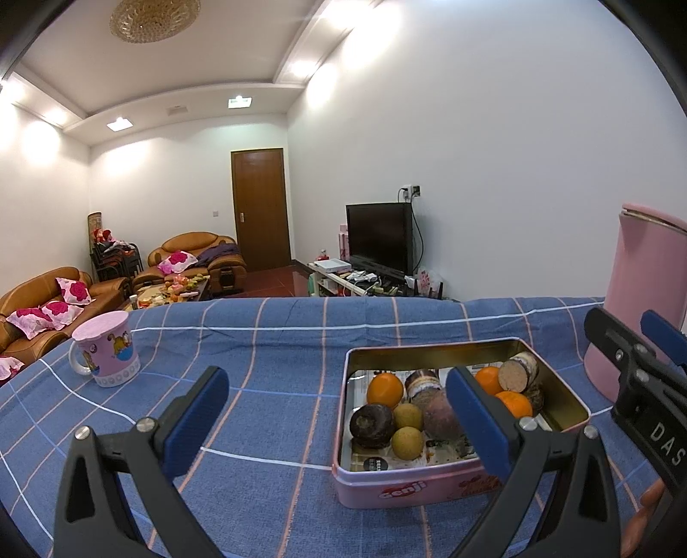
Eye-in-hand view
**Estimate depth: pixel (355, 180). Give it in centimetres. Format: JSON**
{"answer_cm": 222.3}

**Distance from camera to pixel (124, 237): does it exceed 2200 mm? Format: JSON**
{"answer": true}

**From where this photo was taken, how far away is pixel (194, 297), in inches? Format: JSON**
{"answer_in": 68.7}

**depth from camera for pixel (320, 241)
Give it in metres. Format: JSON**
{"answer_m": 3.294}

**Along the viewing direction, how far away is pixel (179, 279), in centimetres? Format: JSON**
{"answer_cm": 196.3}

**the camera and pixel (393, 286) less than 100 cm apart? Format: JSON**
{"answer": false}

